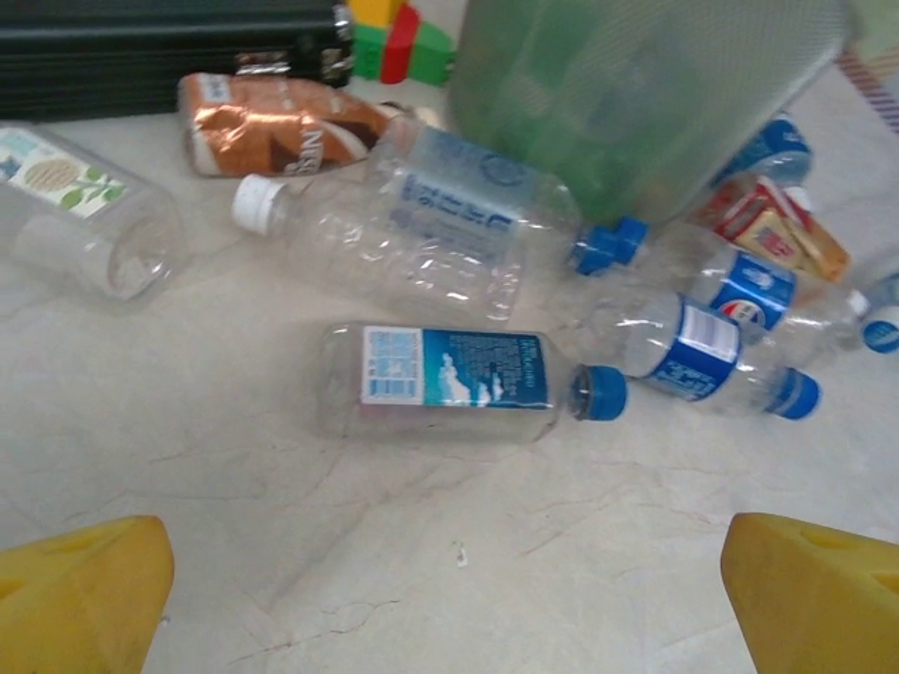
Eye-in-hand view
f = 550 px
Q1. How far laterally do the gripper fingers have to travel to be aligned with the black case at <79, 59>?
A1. left: 20.9 centimetres

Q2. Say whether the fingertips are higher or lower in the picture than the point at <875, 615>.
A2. higher

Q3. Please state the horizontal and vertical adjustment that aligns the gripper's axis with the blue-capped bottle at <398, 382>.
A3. left: 2.0 centimetres, then down: 5.8 centimetres

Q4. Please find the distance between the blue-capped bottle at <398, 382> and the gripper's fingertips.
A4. 16.5 centimetres

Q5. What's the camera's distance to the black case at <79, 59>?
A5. 31.4 centimetres

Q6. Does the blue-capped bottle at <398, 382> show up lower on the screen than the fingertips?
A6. no

